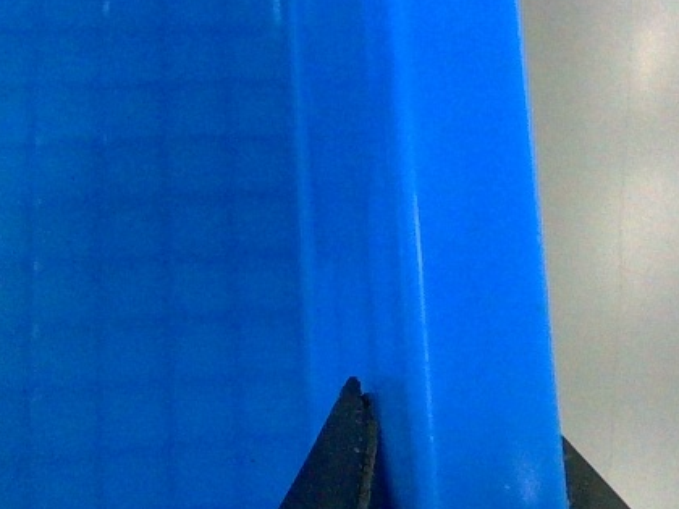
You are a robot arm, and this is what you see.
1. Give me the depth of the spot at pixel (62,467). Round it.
~8 in
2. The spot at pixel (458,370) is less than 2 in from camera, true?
no
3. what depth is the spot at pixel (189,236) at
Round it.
~9 in
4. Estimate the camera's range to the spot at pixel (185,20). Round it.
~9 in
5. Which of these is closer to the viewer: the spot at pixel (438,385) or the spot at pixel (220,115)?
the spot at pixel (438,385)
